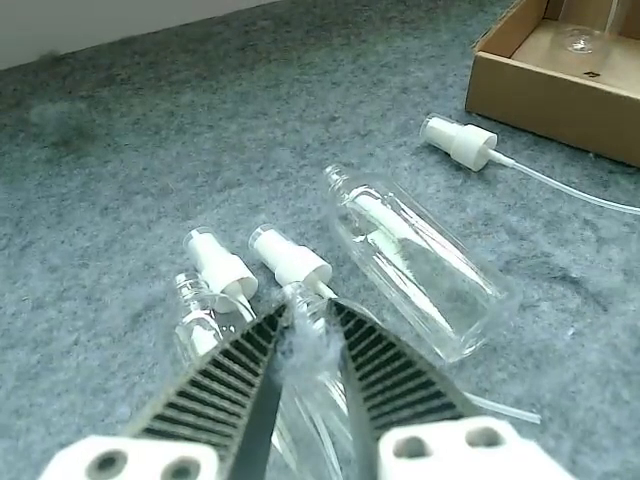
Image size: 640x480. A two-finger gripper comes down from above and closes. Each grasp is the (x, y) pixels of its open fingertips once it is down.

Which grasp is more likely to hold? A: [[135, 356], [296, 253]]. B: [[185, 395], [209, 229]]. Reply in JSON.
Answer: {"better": "B", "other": "blocked"}

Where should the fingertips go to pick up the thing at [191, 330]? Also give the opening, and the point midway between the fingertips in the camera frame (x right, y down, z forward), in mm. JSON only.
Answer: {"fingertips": [[211, 392], [221, 227]], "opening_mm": 90, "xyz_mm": [-49, 29, 215]}

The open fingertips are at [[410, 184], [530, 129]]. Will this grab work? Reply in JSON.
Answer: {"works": false, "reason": "blocked"}

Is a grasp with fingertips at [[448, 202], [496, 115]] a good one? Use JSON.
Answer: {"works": false, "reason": "blocked"}

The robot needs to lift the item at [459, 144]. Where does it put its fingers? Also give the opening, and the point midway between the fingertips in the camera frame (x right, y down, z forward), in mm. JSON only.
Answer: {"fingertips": [[407, 130], [547, 185]], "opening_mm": 88, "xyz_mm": [90, -48, 268]}

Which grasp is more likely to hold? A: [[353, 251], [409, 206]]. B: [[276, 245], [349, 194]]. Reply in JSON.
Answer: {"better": "A", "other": "finger_hits_object"}

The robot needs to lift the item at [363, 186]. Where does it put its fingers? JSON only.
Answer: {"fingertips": [[340, 251], [411, 199]]}

